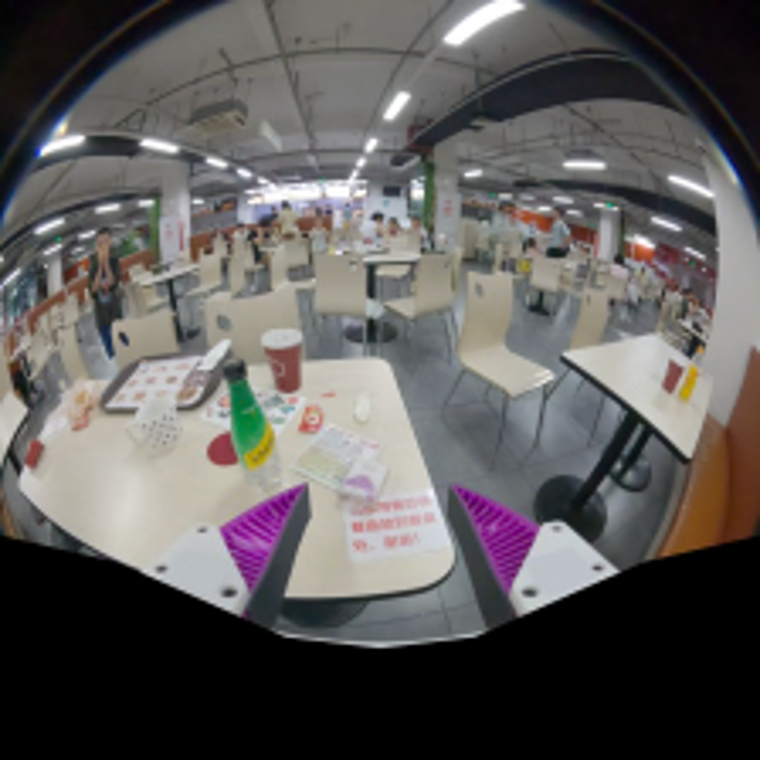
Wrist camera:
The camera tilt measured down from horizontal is 32°.
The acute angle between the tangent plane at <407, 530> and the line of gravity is 89°.
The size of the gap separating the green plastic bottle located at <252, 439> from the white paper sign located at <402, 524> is 10.2 cm.
